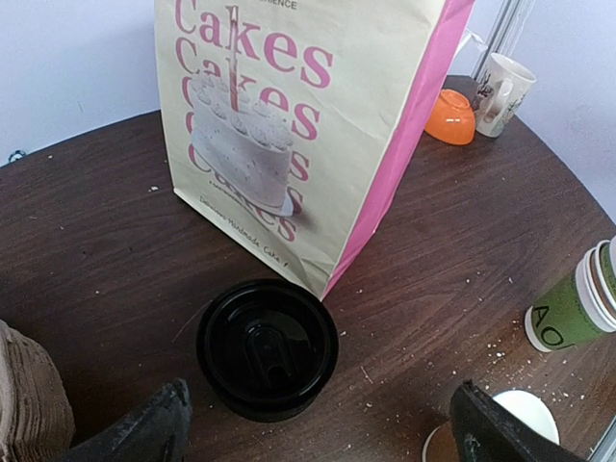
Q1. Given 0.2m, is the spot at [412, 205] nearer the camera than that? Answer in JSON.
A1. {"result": false}

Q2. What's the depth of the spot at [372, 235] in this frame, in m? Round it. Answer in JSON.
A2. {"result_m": 0.35}

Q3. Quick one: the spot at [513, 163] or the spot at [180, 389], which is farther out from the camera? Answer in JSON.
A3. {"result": "spot at [513, 163]"}

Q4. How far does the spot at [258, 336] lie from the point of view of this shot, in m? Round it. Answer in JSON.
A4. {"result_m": 0.21}

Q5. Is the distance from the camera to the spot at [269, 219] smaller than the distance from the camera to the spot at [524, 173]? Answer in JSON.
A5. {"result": true}

